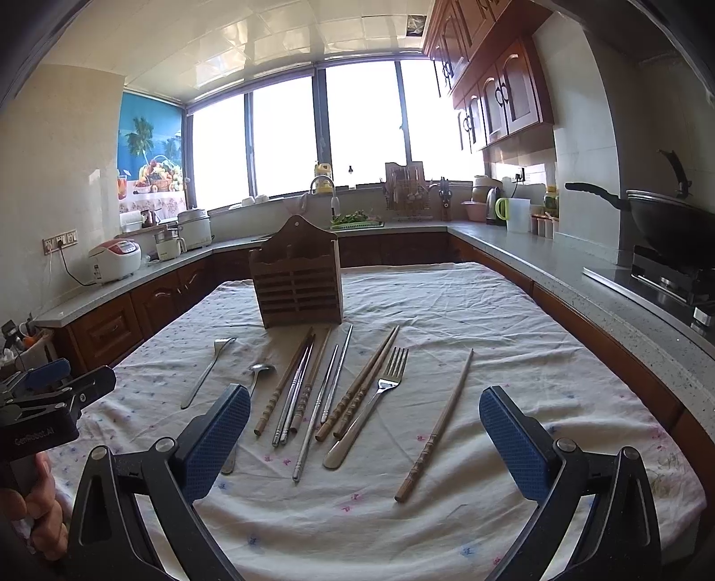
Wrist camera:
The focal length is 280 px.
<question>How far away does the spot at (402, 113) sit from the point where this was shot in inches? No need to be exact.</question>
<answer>70 in</answer>
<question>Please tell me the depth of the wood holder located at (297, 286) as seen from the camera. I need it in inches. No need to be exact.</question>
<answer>17 in</answer>
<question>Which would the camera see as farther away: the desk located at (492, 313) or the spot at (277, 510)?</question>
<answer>The desk located at (492, 313)</answer>
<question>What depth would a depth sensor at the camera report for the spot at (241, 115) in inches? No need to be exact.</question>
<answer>73 in</answer>
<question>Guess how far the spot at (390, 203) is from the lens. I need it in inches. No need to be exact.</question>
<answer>68 in</answer>
